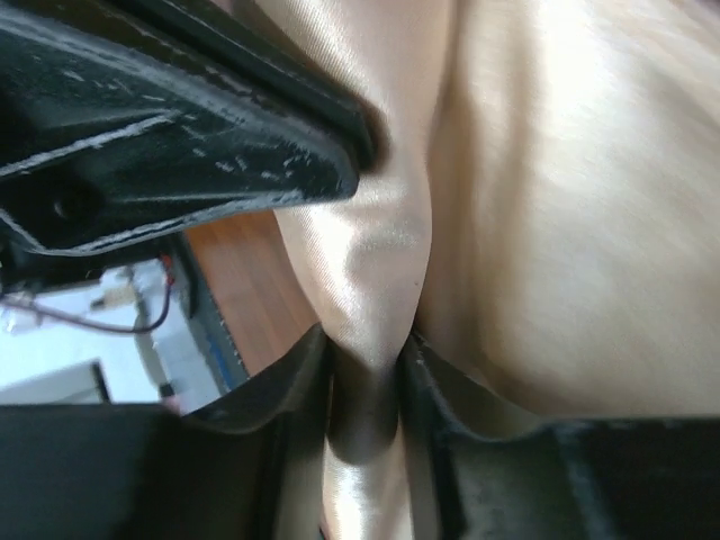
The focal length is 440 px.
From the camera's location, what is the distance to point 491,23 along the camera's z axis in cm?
9.2

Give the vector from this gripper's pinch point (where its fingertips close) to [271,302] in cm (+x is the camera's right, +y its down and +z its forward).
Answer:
(-5.6, -0.3, 11.0)

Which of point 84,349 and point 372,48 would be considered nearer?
point 372,48

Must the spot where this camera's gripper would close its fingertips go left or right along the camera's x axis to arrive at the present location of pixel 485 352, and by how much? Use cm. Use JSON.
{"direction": "right", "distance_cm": 3.3}

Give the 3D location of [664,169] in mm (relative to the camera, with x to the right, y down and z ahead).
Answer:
(50, -18, 74)

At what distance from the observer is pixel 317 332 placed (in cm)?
12.8

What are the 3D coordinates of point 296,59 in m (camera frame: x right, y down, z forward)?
(-0.015, -0.046, 0.093)

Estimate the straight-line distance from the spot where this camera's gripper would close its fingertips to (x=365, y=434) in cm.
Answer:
3.7

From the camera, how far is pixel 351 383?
0.120 meters

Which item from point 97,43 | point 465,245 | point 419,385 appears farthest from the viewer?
point 465,245

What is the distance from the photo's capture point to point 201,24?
80 mm

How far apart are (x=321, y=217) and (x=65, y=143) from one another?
2.15 inches

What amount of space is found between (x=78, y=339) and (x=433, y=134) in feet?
8.100

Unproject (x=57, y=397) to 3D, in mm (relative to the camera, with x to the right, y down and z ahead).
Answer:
(-1459, 565, 2050)

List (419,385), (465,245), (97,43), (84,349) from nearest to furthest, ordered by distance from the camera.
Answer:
(97,43)
(419,385)
(465,245)
(84,349)

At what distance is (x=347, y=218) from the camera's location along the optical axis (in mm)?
104

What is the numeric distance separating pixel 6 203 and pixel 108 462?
0.095 meters

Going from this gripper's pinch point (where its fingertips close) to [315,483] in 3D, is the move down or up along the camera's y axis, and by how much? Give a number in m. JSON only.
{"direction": "down", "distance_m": 0.027}

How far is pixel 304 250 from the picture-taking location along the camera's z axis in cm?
11.5

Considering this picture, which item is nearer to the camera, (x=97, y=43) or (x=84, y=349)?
(x=97, y=43)

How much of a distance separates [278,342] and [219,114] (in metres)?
0.206

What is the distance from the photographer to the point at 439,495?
0.065 meters

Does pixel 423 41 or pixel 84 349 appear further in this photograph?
pixel 84 349

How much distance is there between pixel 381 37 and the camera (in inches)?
3.54

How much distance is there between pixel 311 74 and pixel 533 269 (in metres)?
0.063

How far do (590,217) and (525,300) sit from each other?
0.026 meters

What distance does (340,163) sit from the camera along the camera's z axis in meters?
0.085
